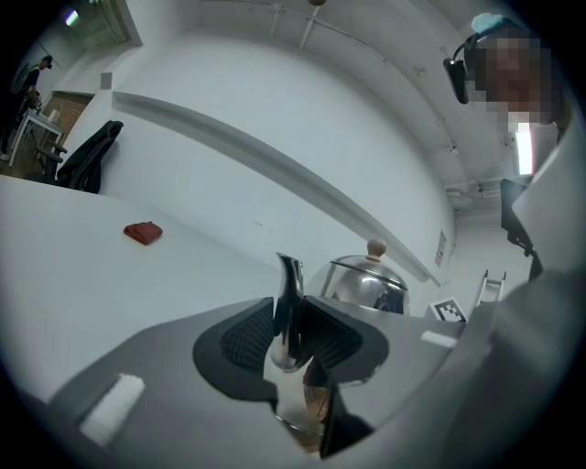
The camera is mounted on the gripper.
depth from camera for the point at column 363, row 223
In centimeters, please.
121.0 cm
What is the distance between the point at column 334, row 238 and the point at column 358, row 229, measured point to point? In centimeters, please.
27.6 cm
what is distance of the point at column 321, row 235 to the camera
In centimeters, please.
110.1 cm
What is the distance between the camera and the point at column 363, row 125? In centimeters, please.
105.4 cm
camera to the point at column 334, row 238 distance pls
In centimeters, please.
113.6 cm
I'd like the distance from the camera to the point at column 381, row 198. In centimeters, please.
110.8 cm
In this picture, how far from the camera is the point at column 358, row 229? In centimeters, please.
120.5 cm
